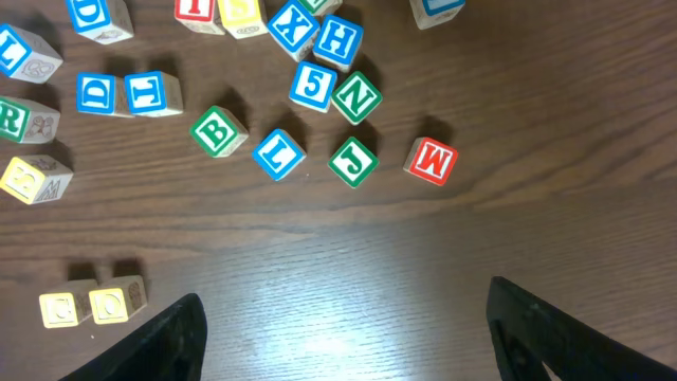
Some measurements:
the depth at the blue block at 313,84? Depth: 26.2 centimetres.
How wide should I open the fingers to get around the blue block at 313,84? About 3.0 centimetres.
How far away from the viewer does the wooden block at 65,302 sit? I'd say 29.1 centimetres.
